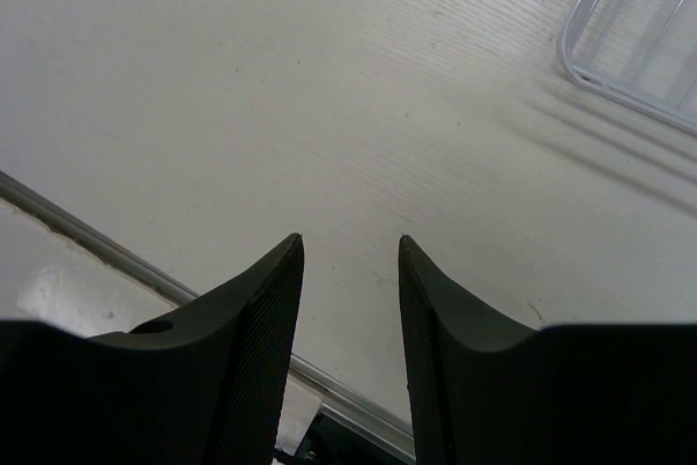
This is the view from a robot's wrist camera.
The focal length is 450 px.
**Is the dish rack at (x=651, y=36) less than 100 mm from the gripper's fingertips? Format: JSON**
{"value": false}

